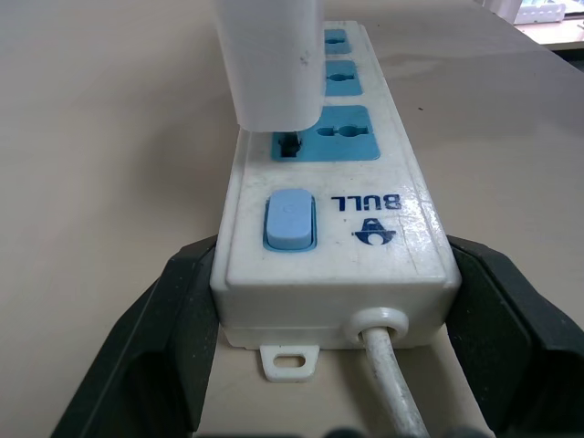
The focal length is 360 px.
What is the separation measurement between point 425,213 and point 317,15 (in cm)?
5.3

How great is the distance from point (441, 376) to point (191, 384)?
2.49 inches

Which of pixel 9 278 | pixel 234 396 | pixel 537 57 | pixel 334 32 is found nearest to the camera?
pixel 234 396

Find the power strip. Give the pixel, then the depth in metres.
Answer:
(337, 227), 0.088 metres

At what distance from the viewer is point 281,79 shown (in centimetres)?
7.8

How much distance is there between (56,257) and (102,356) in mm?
80

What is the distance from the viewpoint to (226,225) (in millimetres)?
91

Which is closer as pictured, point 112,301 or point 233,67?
point 233,67

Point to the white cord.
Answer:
(392, 392)

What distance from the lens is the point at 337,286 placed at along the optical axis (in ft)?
0.258

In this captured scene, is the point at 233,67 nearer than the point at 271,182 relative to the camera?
Yes

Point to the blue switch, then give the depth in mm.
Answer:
[290, 220], 86 mm

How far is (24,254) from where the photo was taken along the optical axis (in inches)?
4.88

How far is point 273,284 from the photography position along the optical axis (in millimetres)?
78

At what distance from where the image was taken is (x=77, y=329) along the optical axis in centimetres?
10.4

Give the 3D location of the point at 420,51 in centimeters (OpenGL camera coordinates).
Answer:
(8.3, 11.0, -23.3)

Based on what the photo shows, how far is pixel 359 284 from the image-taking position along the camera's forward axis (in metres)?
0.078

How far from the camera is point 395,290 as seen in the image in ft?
0.259

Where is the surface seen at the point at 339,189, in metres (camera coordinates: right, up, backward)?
(0.013, 0.008, -0.098)

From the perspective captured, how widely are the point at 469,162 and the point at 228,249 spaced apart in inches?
4.66
